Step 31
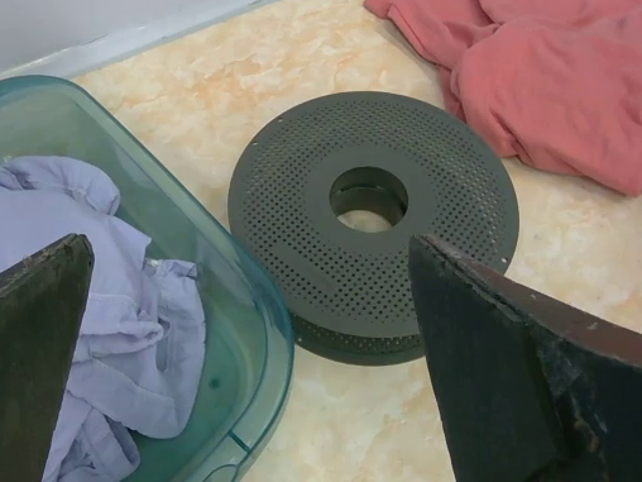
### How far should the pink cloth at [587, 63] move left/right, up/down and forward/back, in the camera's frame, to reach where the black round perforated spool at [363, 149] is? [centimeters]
19.1 to the left, then 7.2 down, then 3.4 back

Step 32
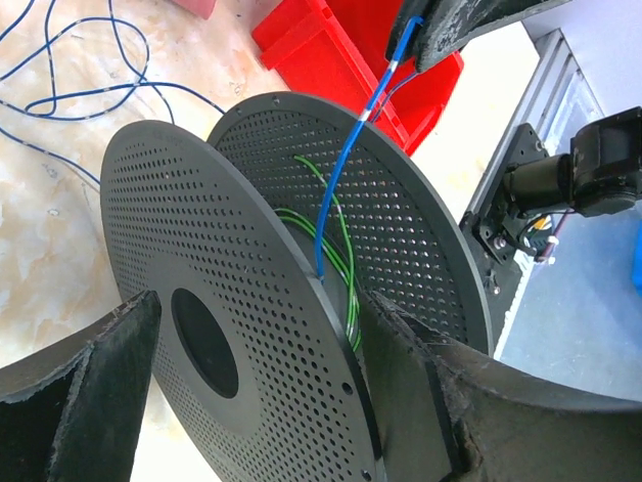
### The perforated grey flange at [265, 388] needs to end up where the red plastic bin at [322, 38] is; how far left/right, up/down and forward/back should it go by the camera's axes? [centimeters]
4.3 to the right, then 19.5 up, then 15.9 forward

